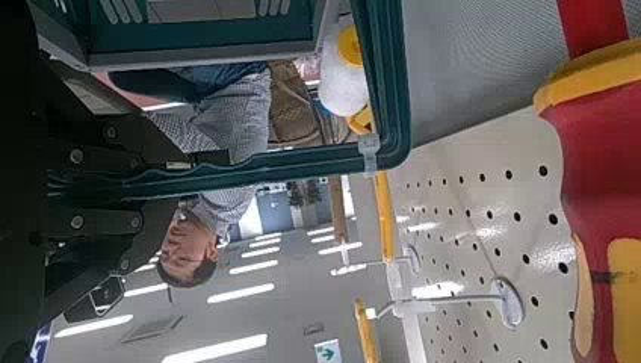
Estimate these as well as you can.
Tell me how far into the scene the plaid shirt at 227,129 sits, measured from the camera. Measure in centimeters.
117.0
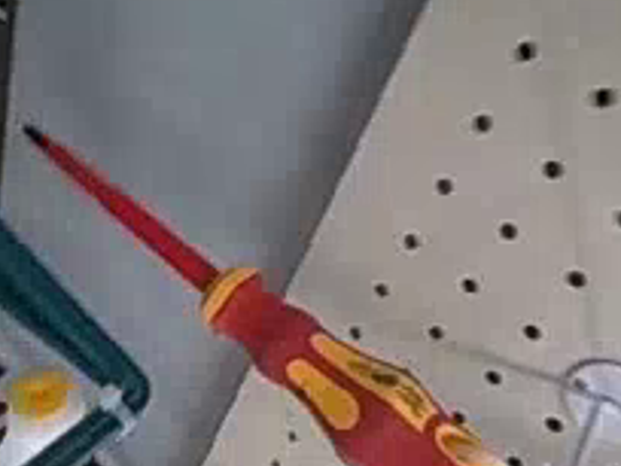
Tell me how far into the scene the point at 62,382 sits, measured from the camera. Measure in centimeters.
31.4
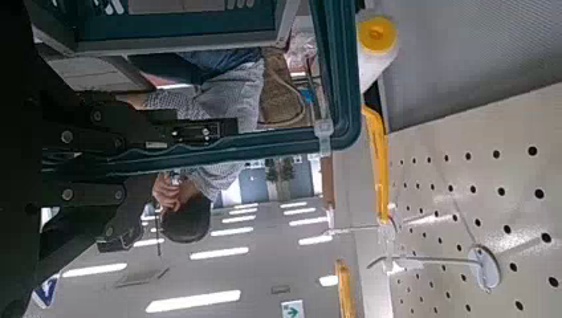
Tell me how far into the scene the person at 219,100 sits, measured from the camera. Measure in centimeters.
119.0
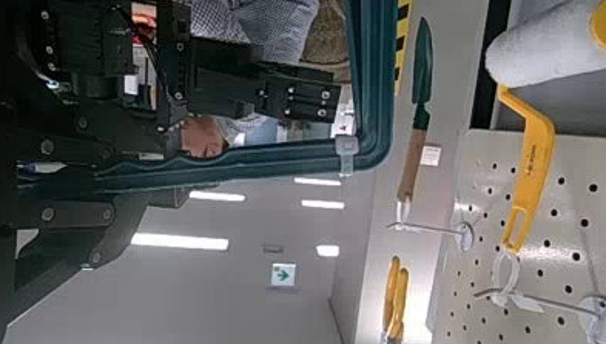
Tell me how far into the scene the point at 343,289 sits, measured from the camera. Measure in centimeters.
273.1
